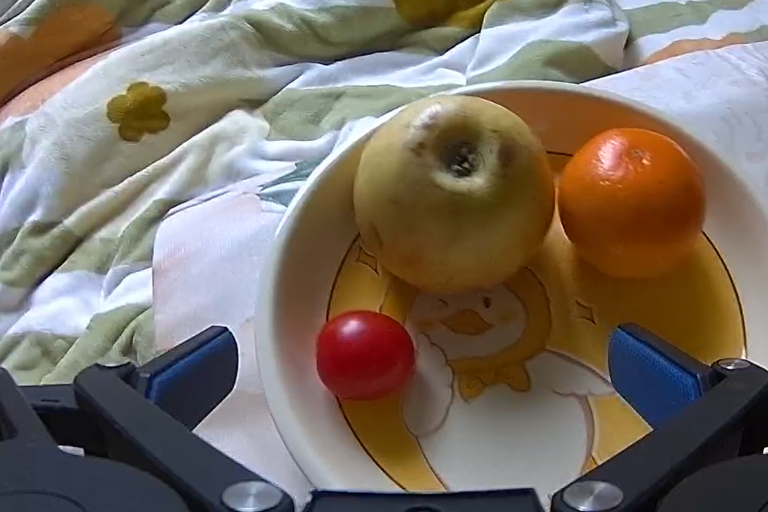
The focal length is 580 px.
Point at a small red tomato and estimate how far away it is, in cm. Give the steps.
Location: (364, 352)
Endpoints: (316, 355), (414, 355)
Size in the image = 414 − 316 = 98 px
True size ≈ 3.1 cm
Depth = focal length × true size ÷ size in the image = 580 × 3.1 ÷ 98 = 18.3 cm
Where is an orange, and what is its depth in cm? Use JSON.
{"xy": [630, 190], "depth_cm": 18.8}
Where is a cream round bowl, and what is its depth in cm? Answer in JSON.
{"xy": [316, 232], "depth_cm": 20.9}
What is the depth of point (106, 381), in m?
0.09
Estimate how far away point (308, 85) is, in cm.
57.0
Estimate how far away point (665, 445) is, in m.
0.07
